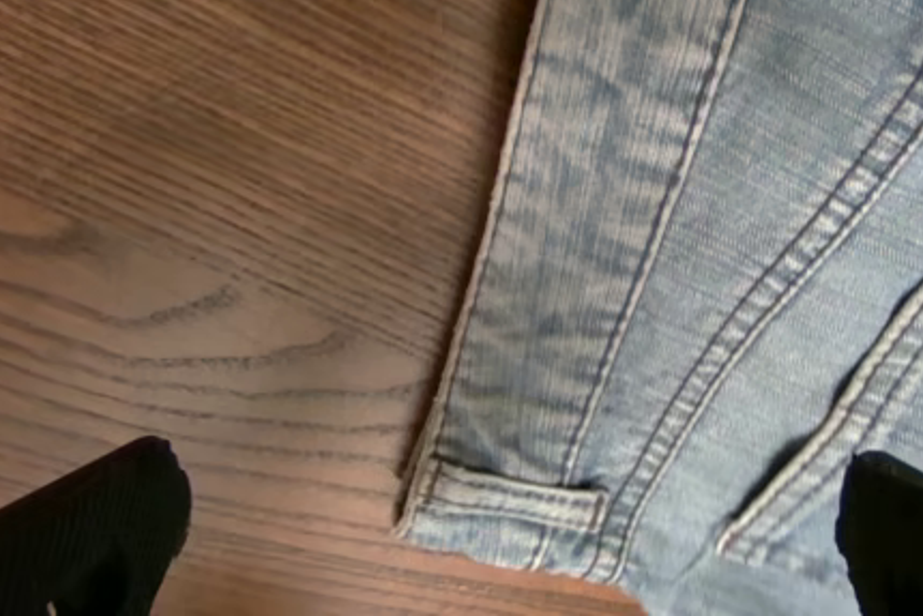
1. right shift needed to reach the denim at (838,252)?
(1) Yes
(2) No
1
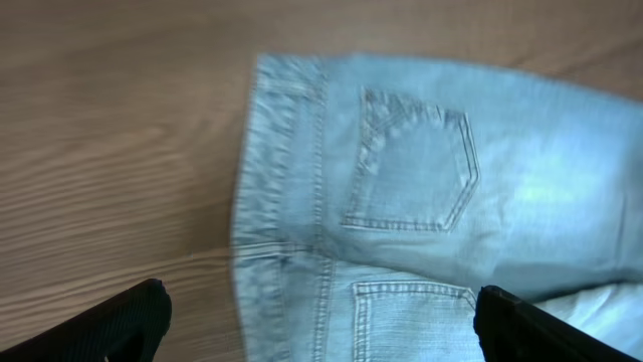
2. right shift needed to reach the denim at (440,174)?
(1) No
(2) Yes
2
